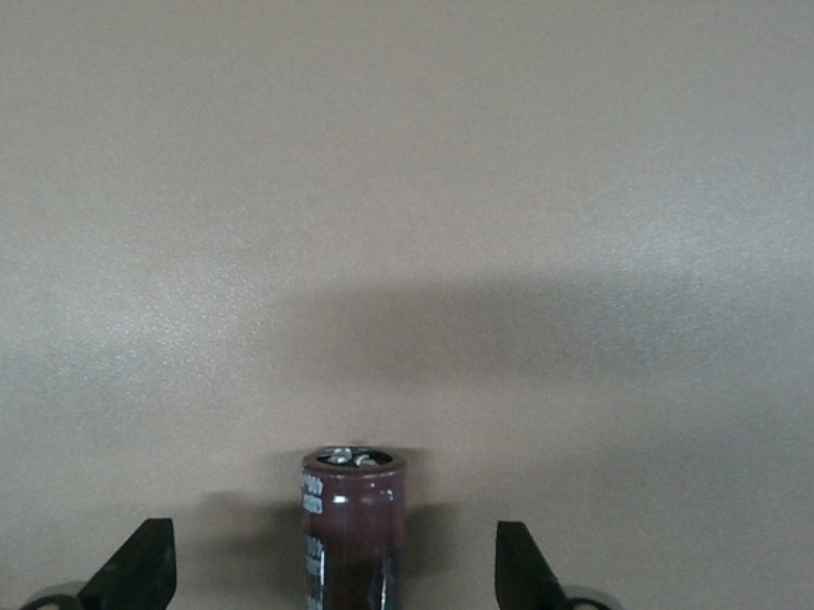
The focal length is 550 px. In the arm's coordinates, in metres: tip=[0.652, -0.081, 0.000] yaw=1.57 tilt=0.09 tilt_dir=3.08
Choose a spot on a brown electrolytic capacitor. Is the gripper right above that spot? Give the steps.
Brown electrolytic capacitor: at (354, 485)
Spot straight below the gripper: (335, 550)
Offset right in the image ≈ 0.007 m
Offset up in the image ≈ 0.026 m
Image right, in the arm's axes = (cos(yaw), sin(yaw)) = (cos(1.57), sin(1.57)) = (0.001, 1.000)
Image up, in the arm's axes = (-sin(yaw), cos(yaw)) = (-1.000, 0.001)
Move = offset right * image right + offset up * image up = 0.007 * (0.001, 1.000) + 0.026 * (-1.000, 0.001) = (-0.026, 0.007) m
New position = tip + move = (0.652, -0.081) + (-0.026, 0.007) = (0.626, -0.074) m
Distance to move = sqrt((-0.026)^2 + 0.007^2) = 0.027 m
Lined up (within 0.02 m)? 0.027 >= 0.02, so no
